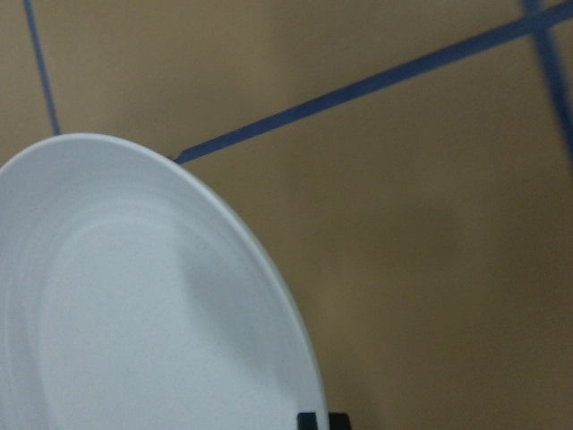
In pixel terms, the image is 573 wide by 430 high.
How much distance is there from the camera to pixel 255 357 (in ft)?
0.557

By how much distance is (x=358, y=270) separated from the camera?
279 mm

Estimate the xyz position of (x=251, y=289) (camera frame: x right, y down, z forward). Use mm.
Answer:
(-15, 31, 168)

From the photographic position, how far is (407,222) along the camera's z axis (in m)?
0.263

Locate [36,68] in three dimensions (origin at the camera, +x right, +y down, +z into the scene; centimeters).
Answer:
(-24.7, -14.3, 40.6)

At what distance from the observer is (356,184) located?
27.5 centimetres

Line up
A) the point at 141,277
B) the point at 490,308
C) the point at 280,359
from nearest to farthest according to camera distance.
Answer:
the point at 280,359
the point at 141,277
the point at 490,308

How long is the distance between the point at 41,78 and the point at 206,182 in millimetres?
220

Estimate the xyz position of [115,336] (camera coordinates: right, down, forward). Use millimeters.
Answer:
(-82, 58, 197)

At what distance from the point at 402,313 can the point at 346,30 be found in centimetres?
18.7

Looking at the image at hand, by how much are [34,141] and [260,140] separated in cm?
25.8

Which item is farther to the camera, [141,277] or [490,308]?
[490,308]

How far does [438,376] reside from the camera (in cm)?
26.1

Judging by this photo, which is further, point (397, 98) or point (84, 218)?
point (397, 98)

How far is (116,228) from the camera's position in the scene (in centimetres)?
19.2

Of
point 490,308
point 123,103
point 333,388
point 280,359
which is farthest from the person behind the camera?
point 123,103

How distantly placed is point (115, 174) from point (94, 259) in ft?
0.151

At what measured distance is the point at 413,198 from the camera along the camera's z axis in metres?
0.261

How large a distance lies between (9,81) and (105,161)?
0.341m

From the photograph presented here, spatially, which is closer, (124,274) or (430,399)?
(124,274)

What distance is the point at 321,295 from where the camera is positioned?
291 mm

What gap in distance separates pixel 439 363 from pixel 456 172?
120 mm

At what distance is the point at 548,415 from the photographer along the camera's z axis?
0.237 m
